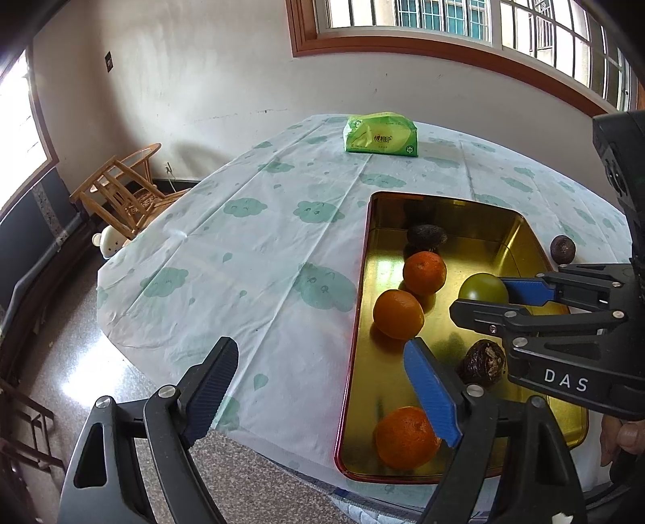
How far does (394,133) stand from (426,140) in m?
0.14

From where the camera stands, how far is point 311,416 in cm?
15.0

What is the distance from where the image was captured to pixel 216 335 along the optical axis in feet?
0.65

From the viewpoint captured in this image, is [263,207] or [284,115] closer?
[263,207]

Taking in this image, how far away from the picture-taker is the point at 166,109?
1.15 m

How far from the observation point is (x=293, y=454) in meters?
0.13

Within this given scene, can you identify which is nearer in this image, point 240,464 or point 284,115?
point 240,464

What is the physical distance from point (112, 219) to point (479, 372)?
1189mm

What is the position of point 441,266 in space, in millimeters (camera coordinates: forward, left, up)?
(189, -100, 7)

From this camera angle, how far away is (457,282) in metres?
0.21

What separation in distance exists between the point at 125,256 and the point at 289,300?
27.8cm

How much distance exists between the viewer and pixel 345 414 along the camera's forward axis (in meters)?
0.11

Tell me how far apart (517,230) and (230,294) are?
1.016 feet

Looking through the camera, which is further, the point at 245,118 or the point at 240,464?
the point at 245,118

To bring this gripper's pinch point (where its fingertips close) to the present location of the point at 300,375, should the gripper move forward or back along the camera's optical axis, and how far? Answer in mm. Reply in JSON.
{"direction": "forward", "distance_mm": 41}

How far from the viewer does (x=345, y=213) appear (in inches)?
11.50

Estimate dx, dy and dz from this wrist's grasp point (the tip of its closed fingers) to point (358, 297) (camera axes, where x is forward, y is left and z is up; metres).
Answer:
(0.023, -0.024, 0.020)

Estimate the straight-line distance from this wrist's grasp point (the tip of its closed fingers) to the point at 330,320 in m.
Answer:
0.07

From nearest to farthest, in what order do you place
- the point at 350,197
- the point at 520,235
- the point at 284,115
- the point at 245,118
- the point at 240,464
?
the point at 520,235, the point at 350,197, the point at 240,464, the point at 284,115, the point at 245,118

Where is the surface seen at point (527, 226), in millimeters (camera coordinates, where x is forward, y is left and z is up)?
(186, -213, 49)

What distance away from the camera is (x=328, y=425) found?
146mm

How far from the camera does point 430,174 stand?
35.0cm

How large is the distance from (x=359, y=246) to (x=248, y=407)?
0.18 metres

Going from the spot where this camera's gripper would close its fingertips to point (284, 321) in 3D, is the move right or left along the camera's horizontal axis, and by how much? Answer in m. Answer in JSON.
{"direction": "left", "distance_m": 0.031}

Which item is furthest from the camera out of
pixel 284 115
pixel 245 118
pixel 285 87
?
pixel 245 118

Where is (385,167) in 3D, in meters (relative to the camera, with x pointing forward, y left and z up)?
(0.370, -0.106, 0.174)

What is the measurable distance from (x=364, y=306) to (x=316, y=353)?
0.185ft
